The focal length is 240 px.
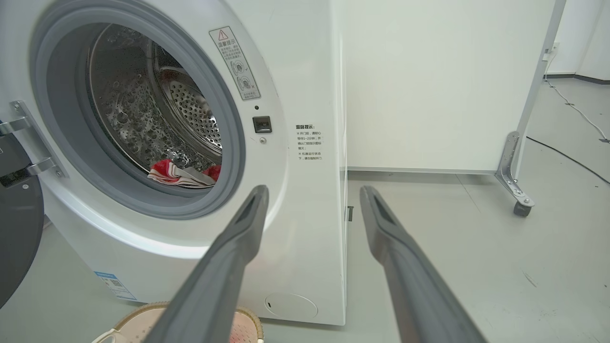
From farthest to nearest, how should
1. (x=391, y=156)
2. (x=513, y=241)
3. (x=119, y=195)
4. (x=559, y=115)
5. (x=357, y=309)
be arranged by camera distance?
(x=559, y=115) → (x=391, y=156) → (x=513, y=241) → (x=357, y=309) → (x=119, y=195)

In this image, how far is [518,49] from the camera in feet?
2.040

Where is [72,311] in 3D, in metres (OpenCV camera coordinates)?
(-0.599, 0.366, 0.572)

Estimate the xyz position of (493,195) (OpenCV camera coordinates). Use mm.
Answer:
(689, 90, 826)

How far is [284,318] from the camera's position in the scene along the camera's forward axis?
482 mm

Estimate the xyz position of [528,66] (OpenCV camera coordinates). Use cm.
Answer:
(64.8, -30.0, 63.9)

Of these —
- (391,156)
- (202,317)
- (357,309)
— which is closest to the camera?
(202,317)

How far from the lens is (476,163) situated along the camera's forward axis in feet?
2.733

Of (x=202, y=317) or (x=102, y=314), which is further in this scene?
(x=102, y=314)

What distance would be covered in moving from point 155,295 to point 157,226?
220 millimetres

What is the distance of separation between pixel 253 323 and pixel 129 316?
230 mm

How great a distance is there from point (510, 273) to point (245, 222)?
77.0 cm

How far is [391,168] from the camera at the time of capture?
909mm

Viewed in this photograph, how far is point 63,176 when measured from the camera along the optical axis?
1.247 ft

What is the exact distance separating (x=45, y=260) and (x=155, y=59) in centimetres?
77.8

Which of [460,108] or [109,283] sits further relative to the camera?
[460,108]

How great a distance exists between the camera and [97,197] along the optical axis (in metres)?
0.400

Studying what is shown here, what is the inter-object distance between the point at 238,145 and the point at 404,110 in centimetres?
66.0

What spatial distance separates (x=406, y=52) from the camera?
684 mm

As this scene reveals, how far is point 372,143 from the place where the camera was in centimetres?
86.4

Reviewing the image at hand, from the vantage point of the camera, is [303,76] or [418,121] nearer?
[303,76]

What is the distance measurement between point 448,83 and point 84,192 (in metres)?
0.939

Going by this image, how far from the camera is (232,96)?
10.70 inches
